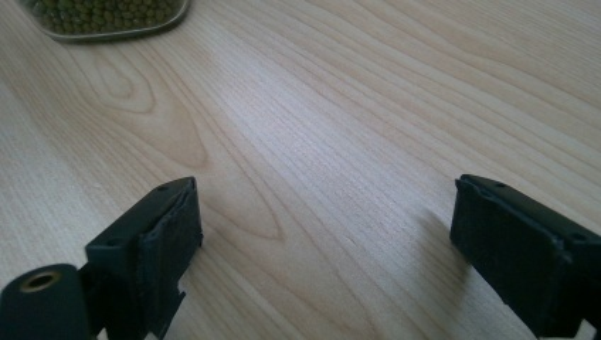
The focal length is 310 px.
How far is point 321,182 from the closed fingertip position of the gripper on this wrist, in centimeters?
0.4

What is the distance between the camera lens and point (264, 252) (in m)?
0.10

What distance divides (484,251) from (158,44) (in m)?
0.15

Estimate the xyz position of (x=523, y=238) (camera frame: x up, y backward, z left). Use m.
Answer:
(-0.014, -0.065, -0.048)

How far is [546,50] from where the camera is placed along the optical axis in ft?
0.49

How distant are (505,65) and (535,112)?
1.11 inches

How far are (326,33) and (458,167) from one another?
88 millimetres

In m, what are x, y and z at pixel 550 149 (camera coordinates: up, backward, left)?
(0.009, -0.122, -0.101)

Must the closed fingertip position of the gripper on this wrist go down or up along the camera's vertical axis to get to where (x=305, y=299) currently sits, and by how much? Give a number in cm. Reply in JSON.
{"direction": "down", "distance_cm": 3.1}

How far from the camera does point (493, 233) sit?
74mm

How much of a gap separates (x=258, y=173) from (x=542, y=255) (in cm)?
8.4

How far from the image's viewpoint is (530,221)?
0.208ft

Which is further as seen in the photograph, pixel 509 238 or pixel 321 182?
pixel 321 182

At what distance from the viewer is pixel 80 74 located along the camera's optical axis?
0.438ft

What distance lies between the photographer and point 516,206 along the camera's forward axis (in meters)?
0.07

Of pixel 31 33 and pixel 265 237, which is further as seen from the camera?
pixel 31 33

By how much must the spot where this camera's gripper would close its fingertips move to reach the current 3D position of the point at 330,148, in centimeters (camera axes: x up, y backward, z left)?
(1.7, -0.7, -0.3)

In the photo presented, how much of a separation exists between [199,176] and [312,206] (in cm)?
4.3

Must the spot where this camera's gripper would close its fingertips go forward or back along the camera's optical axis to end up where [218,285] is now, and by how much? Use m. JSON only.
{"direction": "back", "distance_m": 0.018}

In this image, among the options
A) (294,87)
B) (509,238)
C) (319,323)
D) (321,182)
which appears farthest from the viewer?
(294,87)

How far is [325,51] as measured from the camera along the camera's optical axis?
145 millimetres

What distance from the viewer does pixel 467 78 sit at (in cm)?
13.9

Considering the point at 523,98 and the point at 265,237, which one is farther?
the point at 523,98

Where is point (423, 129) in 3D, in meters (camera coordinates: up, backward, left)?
(0.017, -0.125, -0.051)

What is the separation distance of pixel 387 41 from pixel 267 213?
10.4 centimetres

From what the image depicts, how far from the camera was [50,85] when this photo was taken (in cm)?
13.0

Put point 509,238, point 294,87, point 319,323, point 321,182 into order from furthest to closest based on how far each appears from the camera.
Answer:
point 294,87, point 321,182, point 319,323, point 509,238
